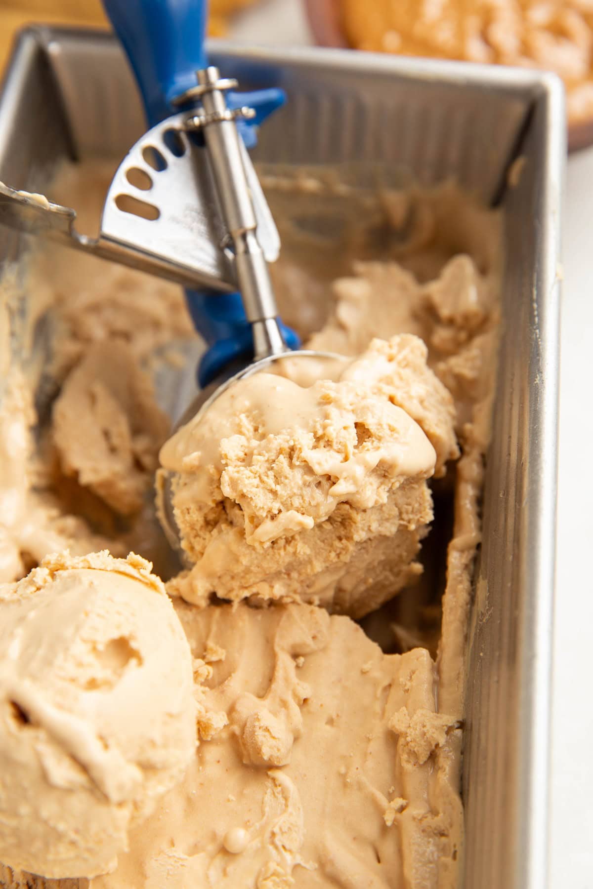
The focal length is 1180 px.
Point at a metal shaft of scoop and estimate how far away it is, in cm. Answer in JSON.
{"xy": [238, 210], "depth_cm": 24.1}
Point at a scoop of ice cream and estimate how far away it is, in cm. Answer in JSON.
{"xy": [312, 482], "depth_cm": 21.1}
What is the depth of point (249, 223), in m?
0.24
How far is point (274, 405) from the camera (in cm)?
21.9
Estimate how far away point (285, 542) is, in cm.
21.7
